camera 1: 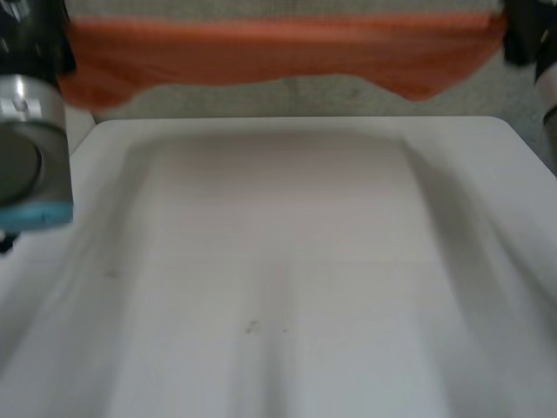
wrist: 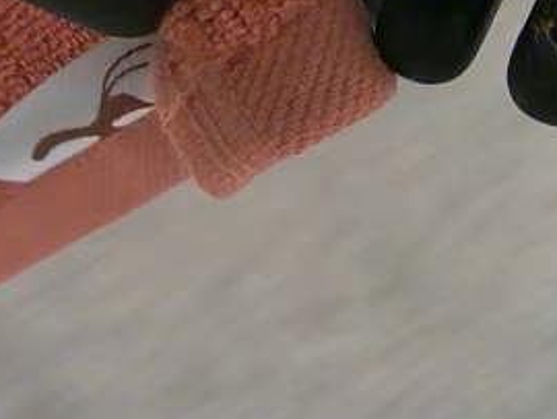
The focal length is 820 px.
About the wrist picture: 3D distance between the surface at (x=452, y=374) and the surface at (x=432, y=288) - 6.2 cm
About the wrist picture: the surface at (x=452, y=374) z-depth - 58.2 cm
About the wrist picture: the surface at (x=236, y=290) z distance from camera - 57.0 cm
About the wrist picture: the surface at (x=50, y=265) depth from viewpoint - 56.2 cm
